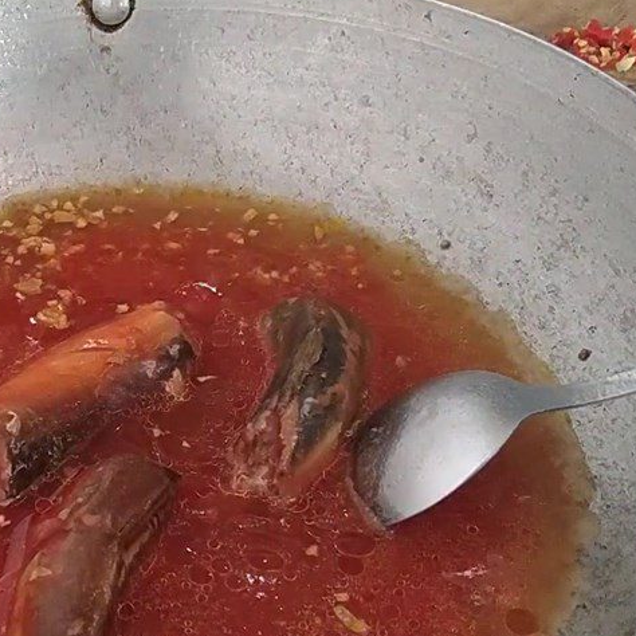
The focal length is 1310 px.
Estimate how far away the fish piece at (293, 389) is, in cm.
40.2
